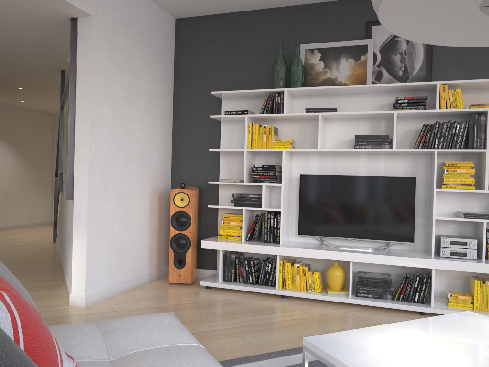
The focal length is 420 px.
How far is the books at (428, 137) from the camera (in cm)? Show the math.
Opposite edges: (432, 125), (425, 148)
Physical span ≈ 22.4 cm
Span in pixels = √((432 − 425)² + (148 − 125)²) = 24 px
Distance = focal length × physical span ÷ span in pixels = 420 × 22.4 ÷ 24 = 392.0 cm
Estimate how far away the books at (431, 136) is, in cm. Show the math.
Opposite edges: (435, 122), (428, 149)
Physical span ≈ 24.7 cm
Span in pixels = √((435 − 428)² + (149 − 122)²) = 28 px
Distance = focal length × physical span ÷ span in pixels = 420 × 24.7 ÷ 28 = 370.5 cm
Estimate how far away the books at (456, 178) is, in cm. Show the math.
Opposite edges: (442, 177), (474, 178)
Physical span ≈ 28.6 cm
Span in pixels = √((474 − 442)² + (178 − 177)²) = 32 px
Distance = focal length × physical span ÷ span in pixels = 420 × 28.6 ÷ 32 = 375.4 cm
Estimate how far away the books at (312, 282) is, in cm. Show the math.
Opposite edges: (311, 270), (312, 291)
Physical span ≈ 21.1 cm
Span in pixels = √((312 − 311)² + (291 − 270)²) = 21 px
Distance = focal length × physical span ÷ span in pixels = 420 × 21.1 ÷ 21 = 422.0 cm
